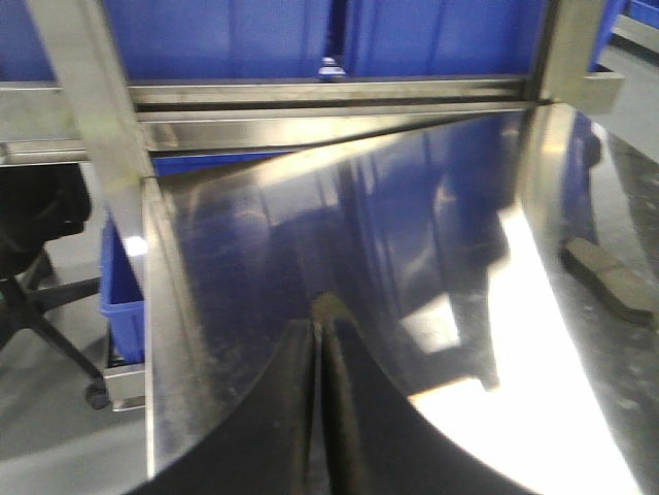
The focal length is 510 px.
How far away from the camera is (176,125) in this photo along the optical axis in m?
0.630

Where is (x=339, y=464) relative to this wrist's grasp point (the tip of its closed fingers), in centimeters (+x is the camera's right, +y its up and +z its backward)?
(0.3, -0.7, 4.2)

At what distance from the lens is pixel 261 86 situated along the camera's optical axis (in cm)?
67.4

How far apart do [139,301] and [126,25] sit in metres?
0.464

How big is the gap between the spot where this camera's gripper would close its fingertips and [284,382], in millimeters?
35

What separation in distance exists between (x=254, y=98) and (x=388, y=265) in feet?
1.029

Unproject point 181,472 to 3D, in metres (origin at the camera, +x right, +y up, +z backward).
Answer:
(-0.016, -0.030, -0.061)

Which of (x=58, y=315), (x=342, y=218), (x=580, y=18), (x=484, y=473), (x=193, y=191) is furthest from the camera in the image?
(x=58, y=315)

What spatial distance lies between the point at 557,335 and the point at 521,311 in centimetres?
3.5

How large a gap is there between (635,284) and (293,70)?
0.503 meters

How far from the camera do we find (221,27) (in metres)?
0.670

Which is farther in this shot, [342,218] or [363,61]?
[363,61]

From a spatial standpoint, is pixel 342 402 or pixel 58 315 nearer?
pixel 342 402

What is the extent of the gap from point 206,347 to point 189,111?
351mm

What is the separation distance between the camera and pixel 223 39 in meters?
0.681

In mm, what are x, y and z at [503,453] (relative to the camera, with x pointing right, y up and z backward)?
(128, -158, -355)

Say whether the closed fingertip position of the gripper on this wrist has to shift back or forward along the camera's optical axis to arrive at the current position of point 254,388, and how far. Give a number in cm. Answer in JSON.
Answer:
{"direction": "back", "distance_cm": 3.5}

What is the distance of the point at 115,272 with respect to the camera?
37.38 inches

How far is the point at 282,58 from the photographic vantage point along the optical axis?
0.719 metres

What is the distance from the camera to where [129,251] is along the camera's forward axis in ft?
2.326

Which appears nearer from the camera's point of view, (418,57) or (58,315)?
(418,57)

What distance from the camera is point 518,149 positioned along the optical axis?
26.63 inches

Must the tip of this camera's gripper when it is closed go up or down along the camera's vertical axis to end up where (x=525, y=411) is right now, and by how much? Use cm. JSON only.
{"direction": "down", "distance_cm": 10.8}

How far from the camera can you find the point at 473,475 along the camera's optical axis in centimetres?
6.1

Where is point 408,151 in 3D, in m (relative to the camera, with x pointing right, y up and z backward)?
(0.120, 0.099, -0.683)

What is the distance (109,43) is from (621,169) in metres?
0.612

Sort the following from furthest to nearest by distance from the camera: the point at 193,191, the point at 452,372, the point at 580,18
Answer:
the point at 580,18, the point at 193,191, the point at 452,372
